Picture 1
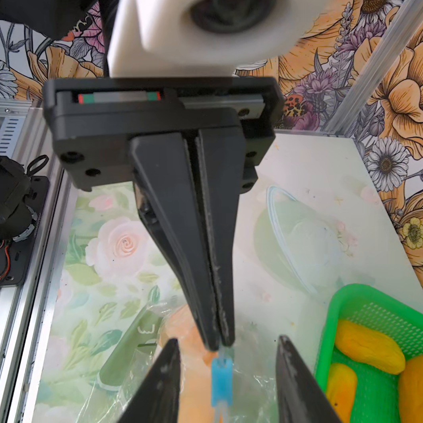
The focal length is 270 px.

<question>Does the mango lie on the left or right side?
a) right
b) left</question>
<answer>a</answer>
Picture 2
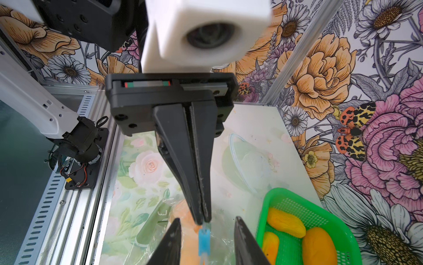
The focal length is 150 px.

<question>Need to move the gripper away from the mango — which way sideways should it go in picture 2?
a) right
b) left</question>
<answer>b</answer>
